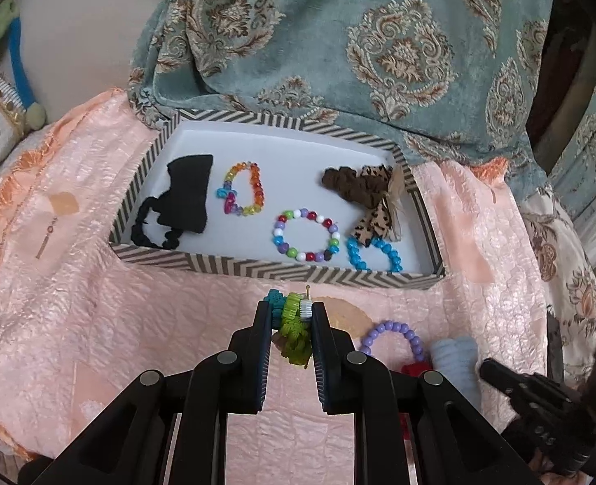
Work out how far the leopard bow @ [375, 199] is from the camera's viewpoint. (Unit: inches)
11.1 inches

How far back is the spot at [325, 208] relative to the pink quilt @ [128, 331], as seen by the camera, in inches?
4.7 inches

Where along the depth axis is the striped tray @ [276, 271], counting from the camera, in inches?
8.3 inches

distance from camera to the spot at [447, 334], in inches?
9.0 inches

How far from the striped tray @ [276, 271] is the leopard bow @ [375, 199], in inches?
5.9 inches

Which is the more distant of the spot at [443, 109] and the spot at [251, 448]?
the spot at [443, 109]

